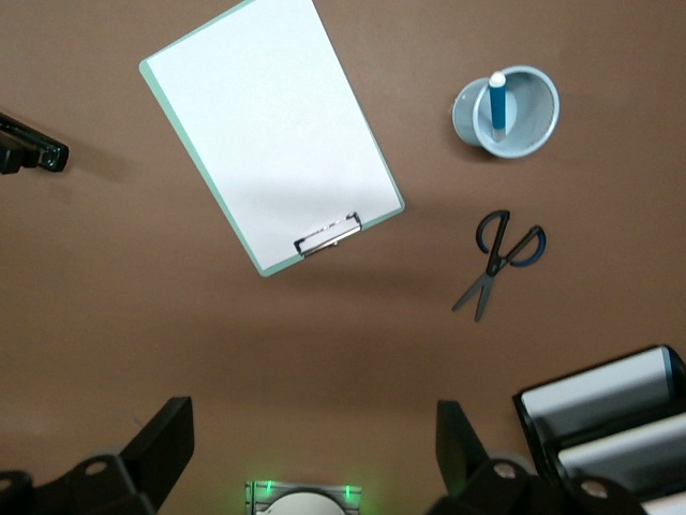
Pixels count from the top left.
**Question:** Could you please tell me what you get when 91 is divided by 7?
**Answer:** Dividing 91 by 7 gives 13.

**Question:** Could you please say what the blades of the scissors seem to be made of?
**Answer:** Metal

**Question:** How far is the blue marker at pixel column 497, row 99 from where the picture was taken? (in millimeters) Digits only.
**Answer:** 426

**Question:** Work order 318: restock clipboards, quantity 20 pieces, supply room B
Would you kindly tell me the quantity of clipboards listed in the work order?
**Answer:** 20 pieces

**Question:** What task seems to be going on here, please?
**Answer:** Arranging or picking up desk supplies

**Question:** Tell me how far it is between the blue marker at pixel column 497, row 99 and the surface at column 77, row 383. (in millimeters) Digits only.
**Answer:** 708

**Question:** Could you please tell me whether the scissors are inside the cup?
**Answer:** No, they aren't.

